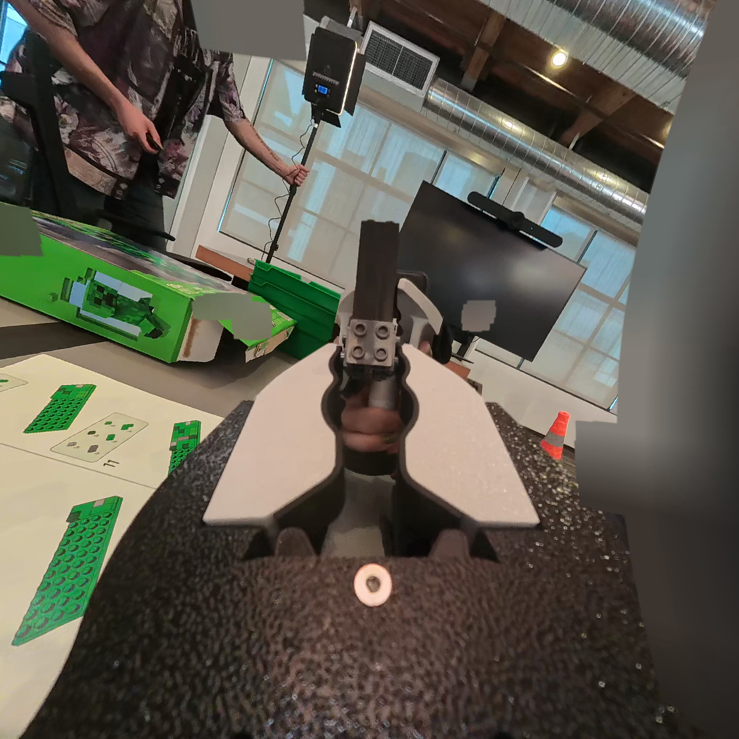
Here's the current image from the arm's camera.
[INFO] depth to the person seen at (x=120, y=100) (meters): 0.902
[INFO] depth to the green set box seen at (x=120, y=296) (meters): 0.309
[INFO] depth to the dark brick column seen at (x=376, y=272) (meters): 0.120
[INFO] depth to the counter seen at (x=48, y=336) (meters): 0.282
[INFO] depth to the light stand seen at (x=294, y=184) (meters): 1.656
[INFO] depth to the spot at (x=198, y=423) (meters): 0.255
